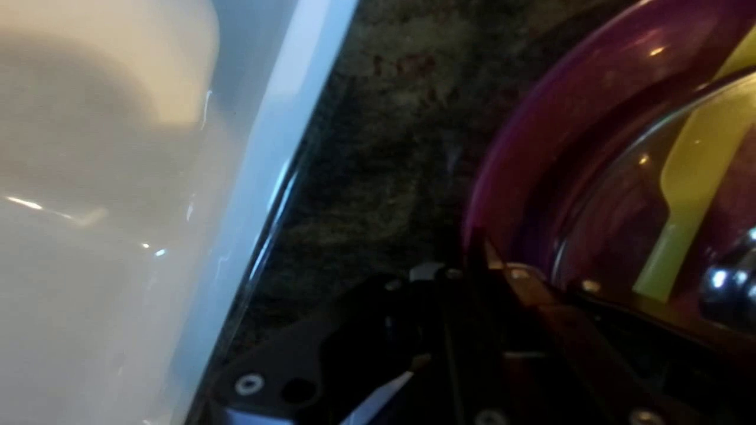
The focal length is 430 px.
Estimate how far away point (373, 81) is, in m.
0.15
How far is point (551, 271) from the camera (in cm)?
15.3
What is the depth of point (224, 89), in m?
0.35
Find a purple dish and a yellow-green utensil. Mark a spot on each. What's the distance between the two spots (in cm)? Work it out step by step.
Purple dish: at (532, 141), depth ≈ 15.0 cm
Yellow-green utensil: at (690, 177), depth ≈ 14.0 cm
Difference across the image ≈ 4.9 cm
Depth difference = 15.0 − 14.0 = 1.0 cm
Straight-line distance = √(difference across the image² + depth difference²) = √(4.9² + 1.0²) = 5.0 cm
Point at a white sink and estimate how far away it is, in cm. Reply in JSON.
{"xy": [106, 265], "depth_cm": 39.7}
